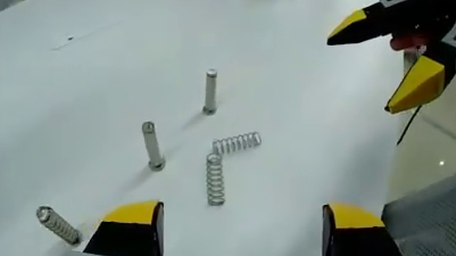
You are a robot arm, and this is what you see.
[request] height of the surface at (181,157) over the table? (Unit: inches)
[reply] 0.0 inches
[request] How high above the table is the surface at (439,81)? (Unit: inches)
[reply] 6.2 inches
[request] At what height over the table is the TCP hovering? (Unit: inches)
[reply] 3.6 inches
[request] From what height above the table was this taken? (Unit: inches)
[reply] 8.2 inches
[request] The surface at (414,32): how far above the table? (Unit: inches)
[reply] 6.2 inches
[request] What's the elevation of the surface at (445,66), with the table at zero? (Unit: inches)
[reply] 6.6 inches
